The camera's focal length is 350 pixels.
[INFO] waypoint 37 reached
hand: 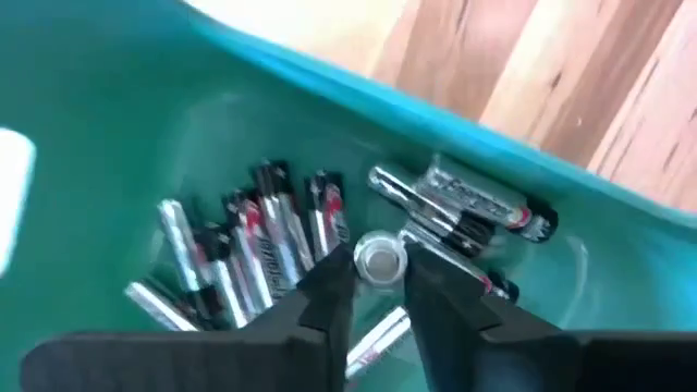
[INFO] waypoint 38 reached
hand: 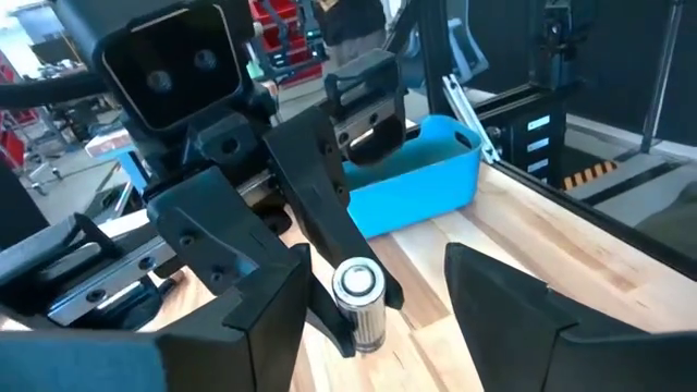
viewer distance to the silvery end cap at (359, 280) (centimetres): 10.5
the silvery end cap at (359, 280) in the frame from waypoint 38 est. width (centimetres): 1.5
